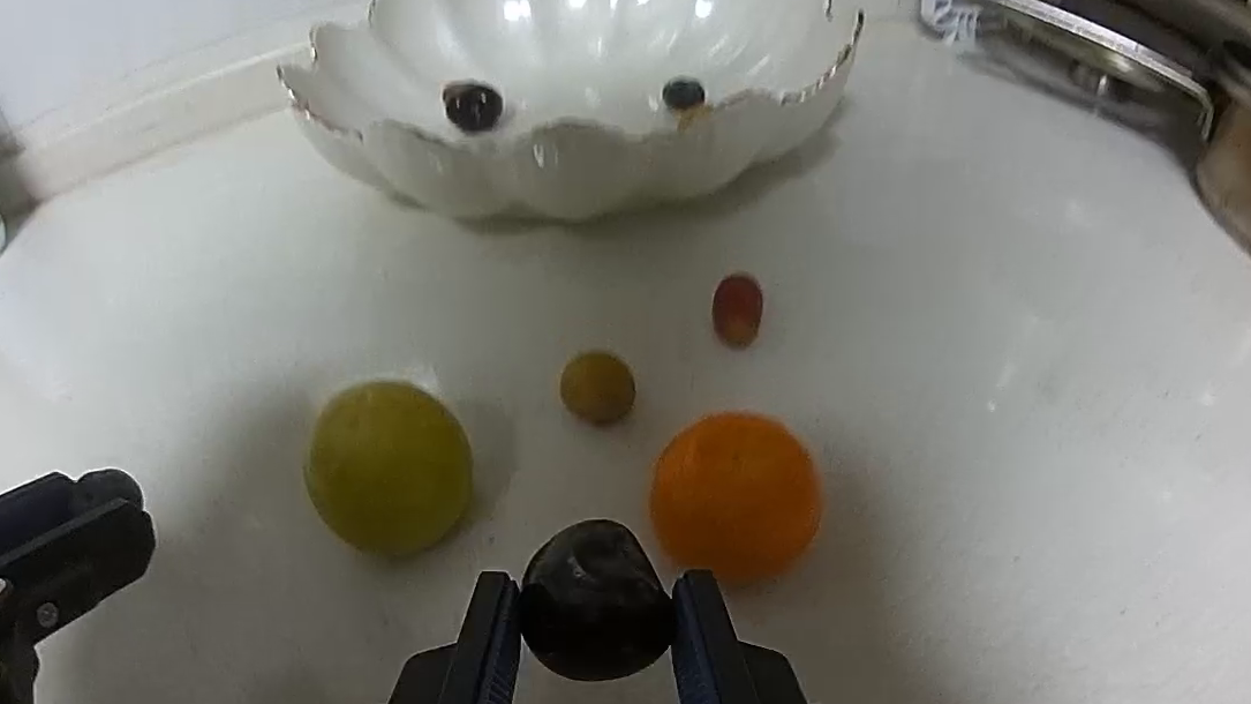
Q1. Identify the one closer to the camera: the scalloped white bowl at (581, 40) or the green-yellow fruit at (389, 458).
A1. The green-yellow fruit

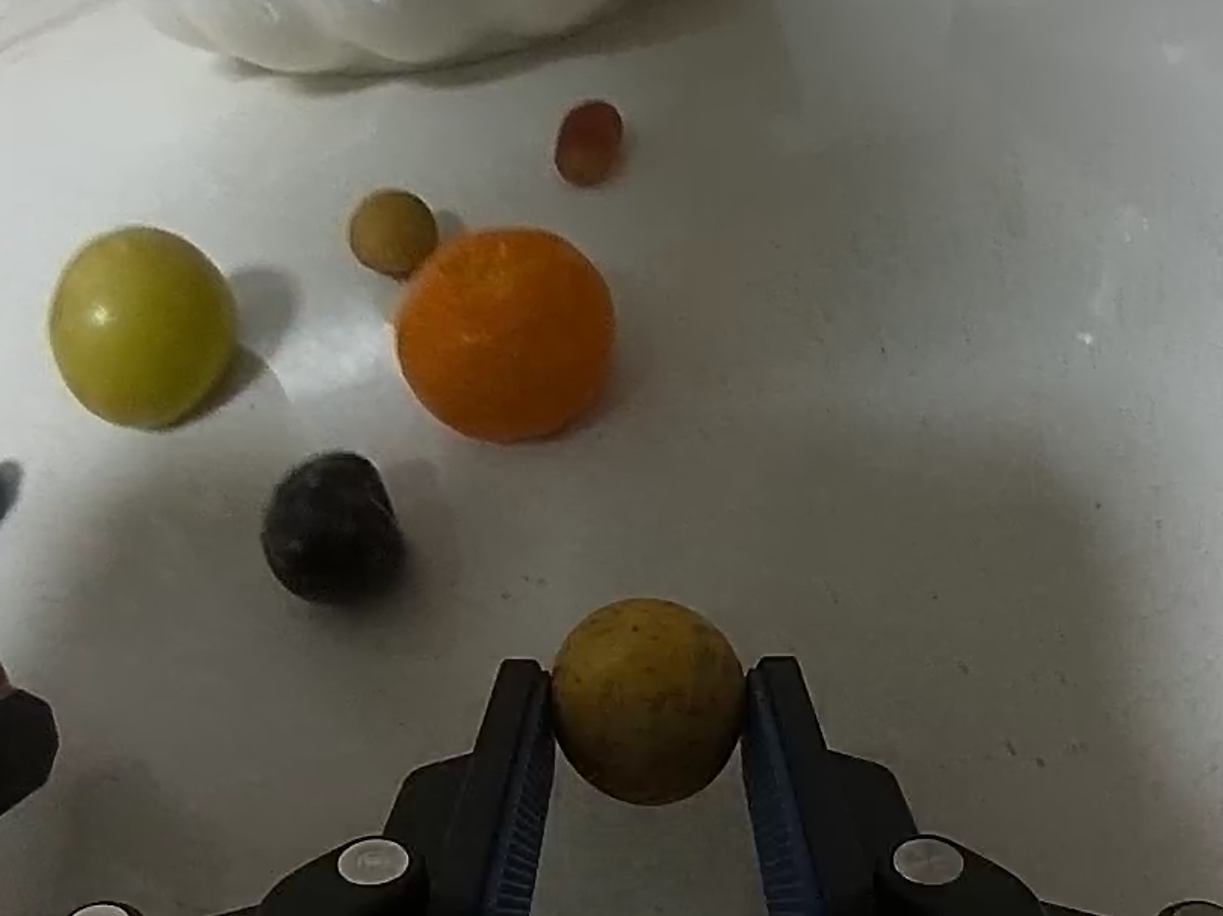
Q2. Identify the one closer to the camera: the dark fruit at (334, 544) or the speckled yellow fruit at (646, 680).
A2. The speckled yellow fruit

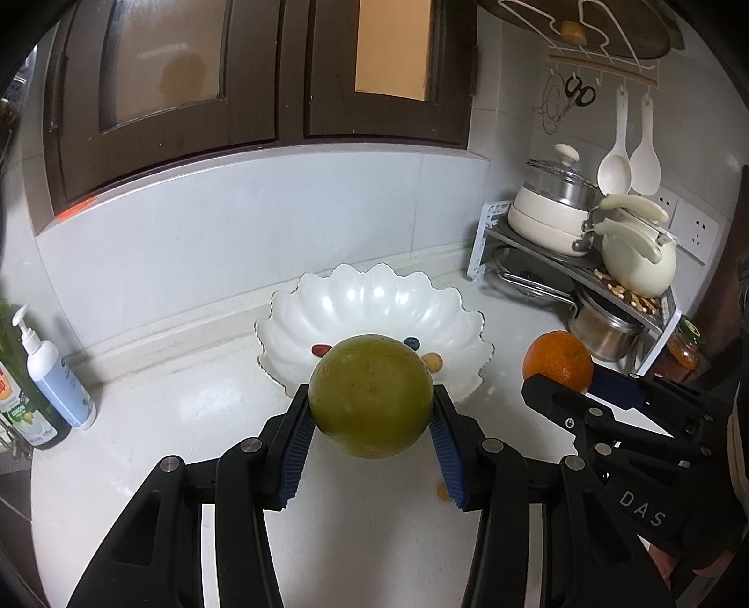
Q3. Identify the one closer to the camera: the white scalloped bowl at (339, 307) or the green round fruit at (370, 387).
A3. The green round fruit

